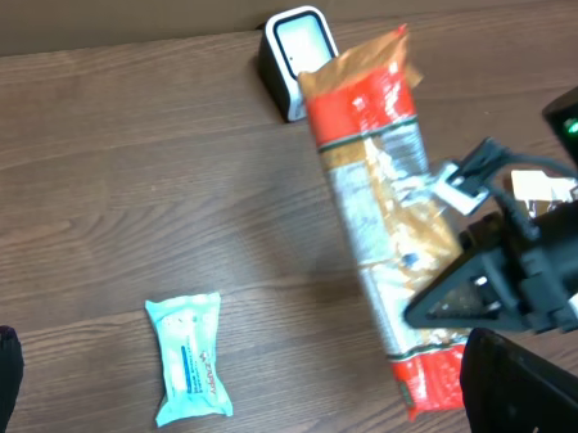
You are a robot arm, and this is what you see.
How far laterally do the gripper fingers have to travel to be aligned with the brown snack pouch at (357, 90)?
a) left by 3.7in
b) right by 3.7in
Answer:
b
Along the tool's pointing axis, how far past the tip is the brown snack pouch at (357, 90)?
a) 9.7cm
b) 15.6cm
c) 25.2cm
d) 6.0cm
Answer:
c
